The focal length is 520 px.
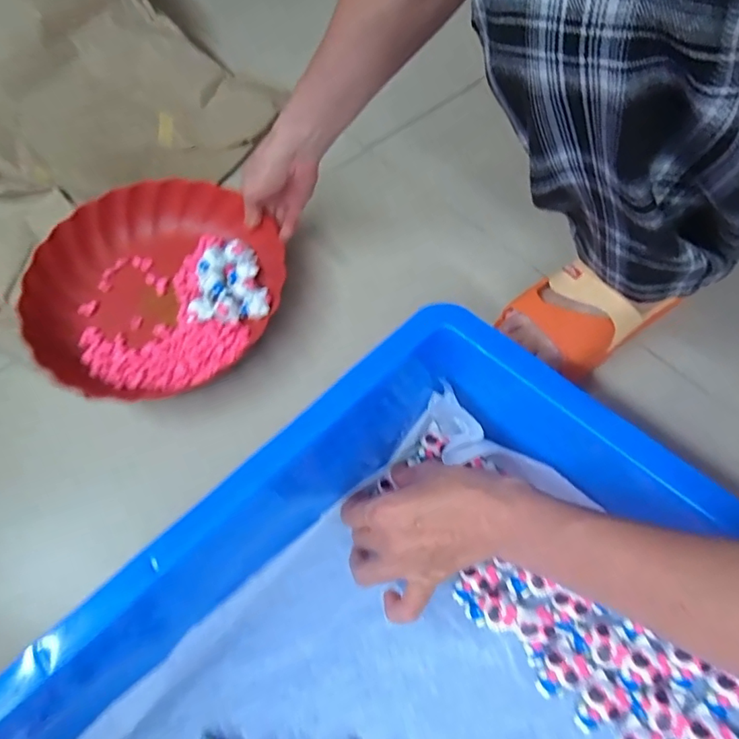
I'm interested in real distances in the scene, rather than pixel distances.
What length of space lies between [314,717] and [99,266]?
465mm

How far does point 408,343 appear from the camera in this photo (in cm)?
33.0

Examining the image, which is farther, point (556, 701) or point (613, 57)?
point (556, 701)

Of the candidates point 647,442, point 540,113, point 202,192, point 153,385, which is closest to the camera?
point 540,113

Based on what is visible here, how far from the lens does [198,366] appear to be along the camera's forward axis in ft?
1.648

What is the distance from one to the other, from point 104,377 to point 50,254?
142mm

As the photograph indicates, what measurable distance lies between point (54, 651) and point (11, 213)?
473mm

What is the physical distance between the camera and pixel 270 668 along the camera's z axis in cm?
37.2

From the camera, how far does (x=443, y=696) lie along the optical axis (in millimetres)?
354

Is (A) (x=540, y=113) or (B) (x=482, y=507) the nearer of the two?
(A) (x=540, y=113)

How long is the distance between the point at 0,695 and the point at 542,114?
355 millimetres

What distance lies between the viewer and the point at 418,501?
1.077 feet

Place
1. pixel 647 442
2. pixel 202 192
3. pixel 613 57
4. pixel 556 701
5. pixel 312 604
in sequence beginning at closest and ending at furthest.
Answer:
pixel 613 57
pixel 647 442
pixel 556 701
pixel 312 604
pixel 202 192

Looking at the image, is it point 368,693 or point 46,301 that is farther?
point 46,301

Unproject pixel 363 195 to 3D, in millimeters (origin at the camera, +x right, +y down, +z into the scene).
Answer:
(-8, -218, 650)

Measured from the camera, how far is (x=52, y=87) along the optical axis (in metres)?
0.651

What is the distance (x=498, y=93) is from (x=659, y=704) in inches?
14.31

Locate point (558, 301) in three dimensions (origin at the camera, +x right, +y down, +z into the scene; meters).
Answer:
(0.170, -0.061, 0.464)

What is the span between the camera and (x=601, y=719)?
0.328 metres

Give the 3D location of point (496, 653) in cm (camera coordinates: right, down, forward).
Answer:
(8.8, 19.8, 36.4)

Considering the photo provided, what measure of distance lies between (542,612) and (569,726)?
67 millimetres

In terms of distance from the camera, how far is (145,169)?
2.106ft

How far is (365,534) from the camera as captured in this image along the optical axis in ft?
1.163
